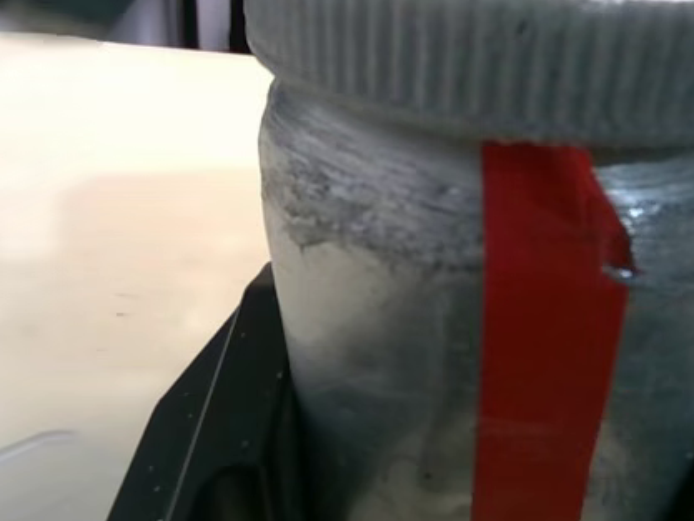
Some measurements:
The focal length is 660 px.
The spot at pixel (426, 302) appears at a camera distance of 54 mm.
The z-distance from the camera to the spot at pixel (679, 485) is 61 mm.
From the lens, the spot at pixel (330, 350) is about 59 mm away.
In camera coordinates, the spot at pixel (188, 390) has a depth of 67 mm.
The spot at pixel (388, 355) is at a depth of 56 mm.
